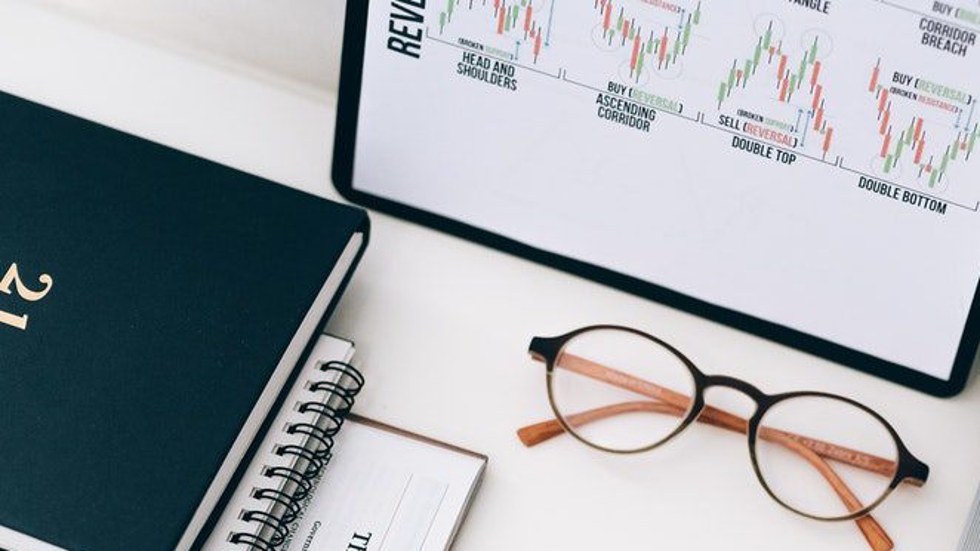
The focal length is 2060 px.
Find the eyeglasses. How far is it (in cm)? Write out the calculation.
Position in the image: (777, 433)
Opposite edges: (533, 357), (924, 482)
Apparent size = sqrt((924 - 533)^2 + (482 - 357)^2) = 410 px
Physical size: about 13.9 cm
Depth = focal length * physical size / apparent size = 2060 * 13.9 / 410 = 69.8 cm
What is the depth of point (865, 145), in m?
0.666
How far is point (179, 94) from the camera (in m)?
0.751
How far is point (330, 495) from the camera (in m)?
0.671
